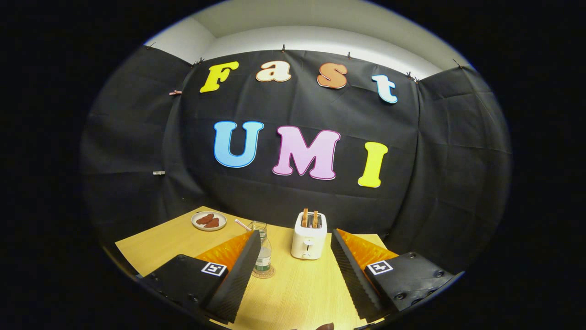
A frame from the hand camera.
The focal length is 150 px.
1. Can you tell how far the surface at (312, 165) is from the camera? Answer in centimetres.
Depth: 80.1 centimetres.
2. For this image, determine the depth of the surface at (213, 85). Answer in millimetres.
The depth is 809 millimetres.
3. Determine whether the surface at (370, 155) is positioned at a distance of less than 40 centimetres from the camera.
no
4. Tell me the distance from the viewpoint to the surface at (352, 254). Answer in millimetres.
90 millimetres or so.
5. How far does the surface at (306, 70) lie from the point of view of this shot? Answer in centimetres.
It's 76.1 centimetres away.
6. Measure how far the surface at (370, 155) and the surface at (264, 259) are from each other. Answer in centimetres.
Around 76.7 centimetres.
